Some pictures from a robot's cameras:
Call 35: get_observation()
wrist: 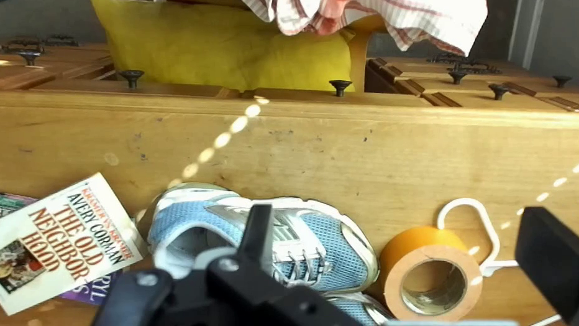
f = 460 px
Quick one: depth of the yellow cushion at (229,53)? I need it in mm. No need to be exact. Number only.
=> 736
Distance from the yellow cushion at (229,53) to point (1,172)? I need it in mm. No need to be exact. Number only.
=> 359
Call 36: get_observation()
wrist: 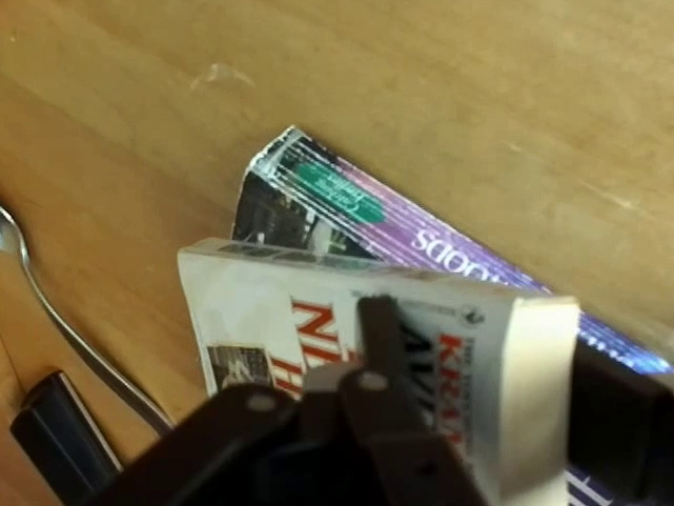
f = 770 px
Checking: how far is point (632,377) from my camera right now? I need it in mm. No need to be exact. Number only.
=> 129
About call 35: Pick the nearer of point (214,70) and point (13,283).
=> point (13,283)
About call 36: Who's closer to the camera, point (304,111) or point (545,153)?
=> point (545,153)
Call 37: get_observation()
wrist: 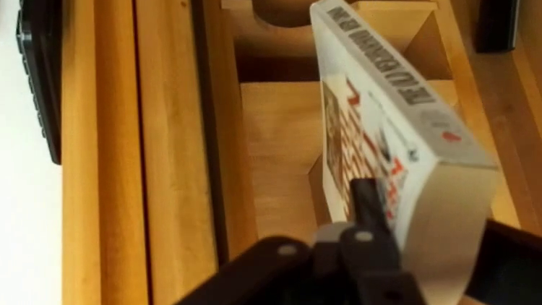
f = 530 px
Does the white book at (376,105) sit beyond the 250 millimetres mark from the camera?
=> no
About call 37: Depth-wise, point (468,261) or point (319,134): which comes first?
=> point (468,261)
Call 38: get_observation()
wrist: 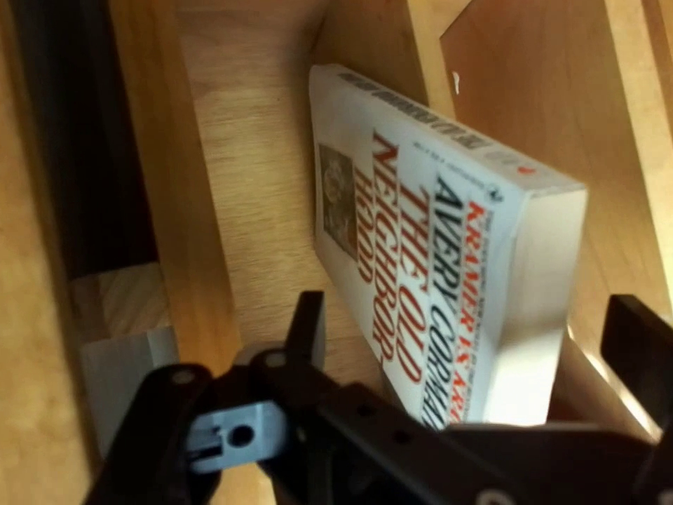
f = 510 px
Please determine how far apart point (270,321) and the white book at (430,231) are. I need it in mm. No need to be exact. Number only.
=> 164
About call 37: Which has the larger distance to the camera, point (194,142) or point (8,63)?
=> point (8,63)
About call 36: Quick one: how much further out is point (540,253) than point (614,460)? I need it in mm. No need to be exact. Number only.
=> 141
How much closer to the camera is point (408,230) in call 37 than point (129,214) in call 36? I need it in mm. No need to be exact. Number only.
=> 233
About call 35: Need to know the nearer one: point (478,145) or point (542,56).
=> point (478,145)
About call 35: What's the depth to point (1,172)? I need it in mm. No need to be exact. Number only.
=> 537
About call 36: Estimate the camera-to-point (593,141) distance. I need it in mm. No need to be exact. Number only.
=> 223
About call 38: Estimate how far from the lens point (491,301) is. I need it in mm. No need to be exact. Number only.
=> 130
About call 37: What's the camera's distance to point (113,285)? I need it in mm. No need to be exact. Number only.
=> 266
